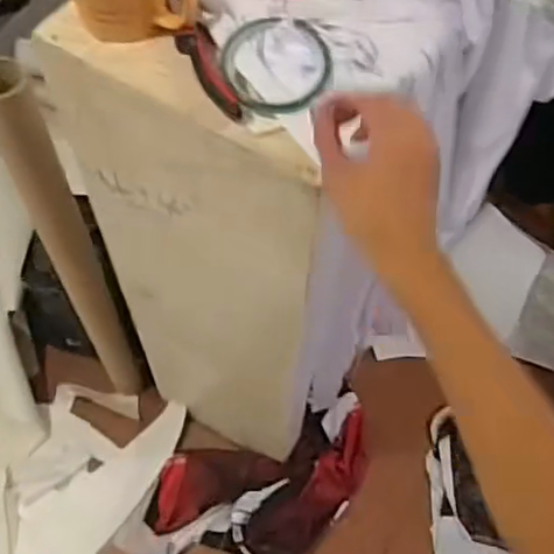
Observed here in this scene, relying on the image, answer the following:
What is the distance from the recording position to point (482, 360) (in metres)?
0.438

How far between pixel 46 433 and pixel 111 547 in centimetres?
26.1

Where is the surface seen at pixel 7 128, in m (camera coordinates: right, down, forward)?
(-0.292, -0.163, 0.777)

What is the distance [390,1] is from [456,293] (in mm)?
321

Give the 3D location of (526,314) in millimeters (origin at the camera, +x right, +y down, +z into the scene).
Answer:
(574, 85, 1554)

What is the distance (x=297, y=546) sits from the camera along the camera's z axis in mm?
1382

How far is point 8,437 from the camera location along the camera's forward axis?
1434 millimetres

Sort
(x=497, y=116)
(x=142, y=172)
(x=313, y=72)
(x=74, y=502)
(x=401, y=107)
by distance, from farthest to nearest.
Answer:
(x=74, y=502)
(x=497, y=116)
(x=142, y=172)
(x=313, y=72)
(x=401, y=107)

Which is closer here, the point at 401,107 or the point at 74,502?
the point at 401,107

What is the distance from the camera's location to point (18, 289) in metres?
1.439

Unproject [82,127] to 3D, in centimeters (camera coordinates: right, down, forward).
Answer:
(-19.4, -15.1, 70.8)

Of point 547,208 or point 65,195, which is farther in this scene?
point 547,208

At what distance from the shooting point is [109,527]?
1.402 meters

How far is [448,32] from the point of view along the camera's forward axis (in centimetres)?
63.3

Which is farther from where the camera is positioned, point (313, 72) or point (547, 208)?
point (547, 208)

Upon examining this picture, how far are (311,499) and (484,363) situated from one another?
1.047 metres

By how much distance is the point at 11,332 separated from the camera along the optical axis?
1454mm

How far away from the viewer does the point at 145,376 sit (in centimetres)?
141.1

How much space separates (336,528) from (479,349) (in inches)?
42.25

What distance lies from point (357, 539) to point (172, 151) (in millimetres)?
1008

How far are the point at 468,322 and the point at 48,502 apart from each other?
3.895 feet

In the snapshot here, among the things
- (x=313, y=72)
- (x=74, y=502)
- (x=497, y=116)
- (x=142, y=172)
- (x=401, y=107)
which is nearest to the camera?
(x=401, y=107)

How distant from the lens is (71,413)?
1497 mm
